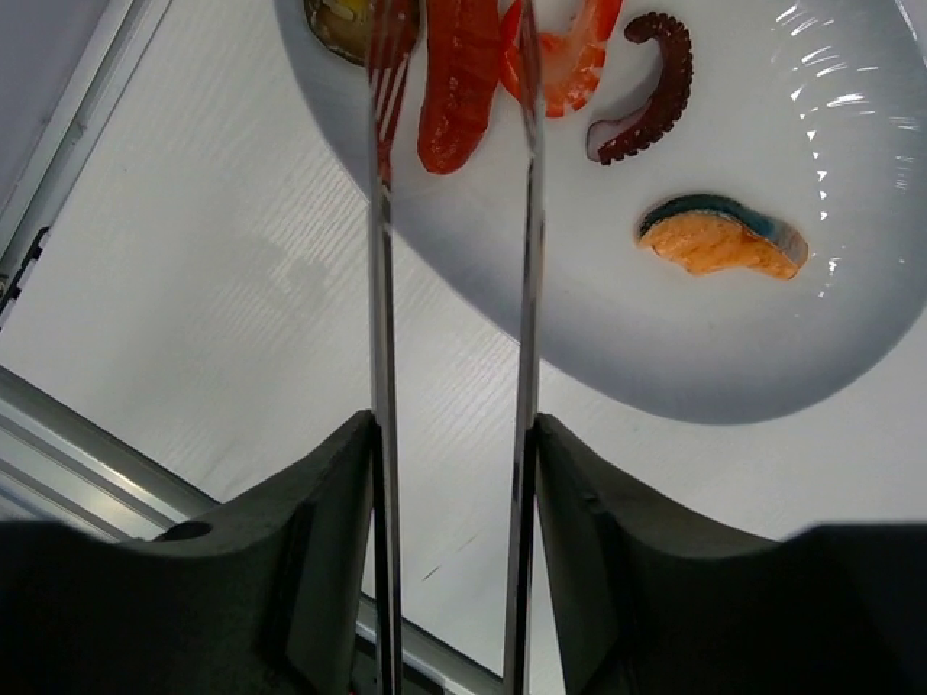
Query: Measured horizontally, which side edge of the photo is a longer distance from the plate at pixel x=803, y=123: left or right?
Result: left
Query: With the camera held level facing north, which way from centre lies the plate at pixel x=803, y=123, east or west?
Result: east
